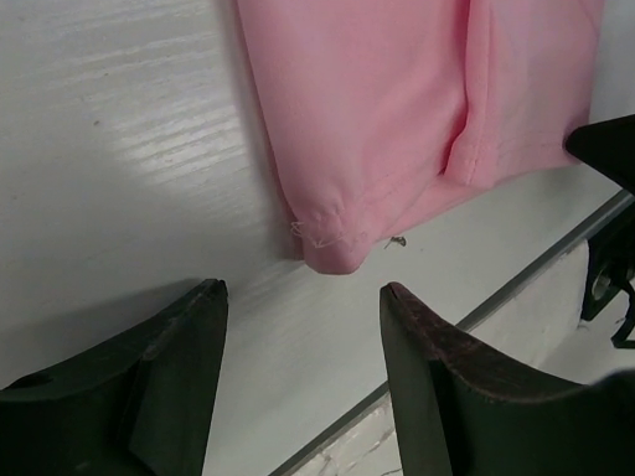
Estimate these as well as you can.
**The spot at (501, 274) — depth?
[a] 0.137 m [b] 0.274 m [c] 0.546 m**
b

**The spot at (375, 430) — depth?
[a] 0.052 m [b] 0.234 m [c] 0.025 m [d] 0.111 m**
b

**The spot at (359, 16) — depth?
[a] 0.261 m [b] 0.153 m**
b

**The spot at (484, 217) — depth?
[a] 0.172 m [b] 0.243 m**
b

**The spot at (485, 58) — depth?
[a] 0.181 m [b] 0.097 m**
a

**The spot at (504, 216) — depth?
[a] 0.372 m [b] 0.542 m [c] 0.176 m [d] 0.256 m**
d

